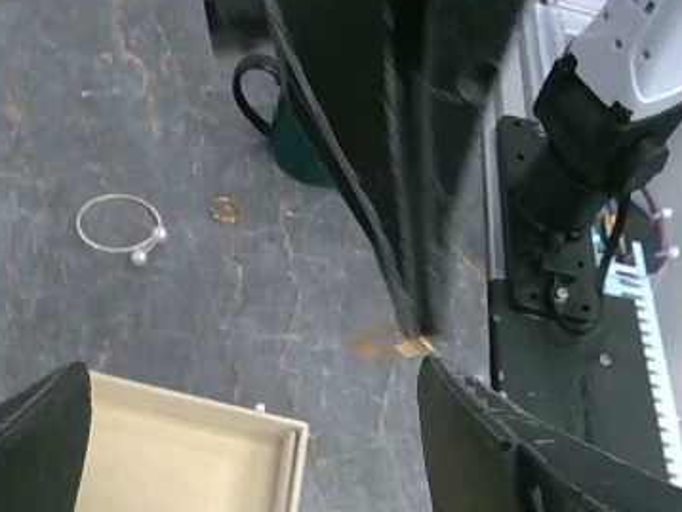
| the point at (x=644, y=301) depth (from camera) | 0.59m |
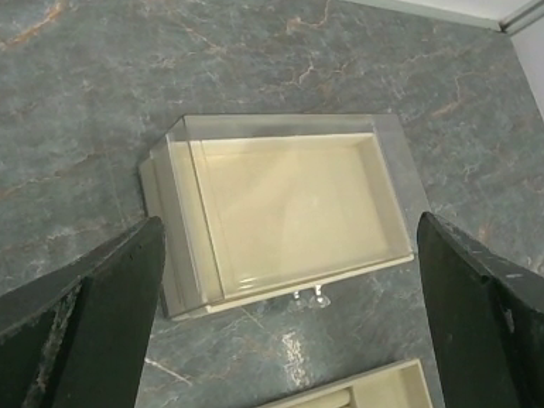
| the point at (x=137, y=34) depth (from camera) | 0.53m |
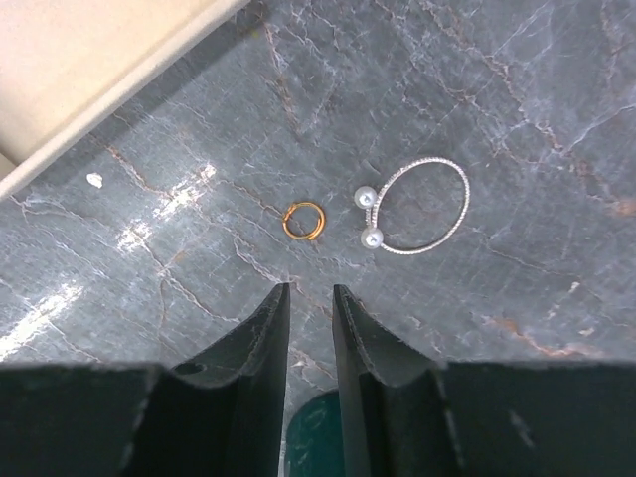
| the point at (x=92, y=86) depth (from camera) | 0.16m |
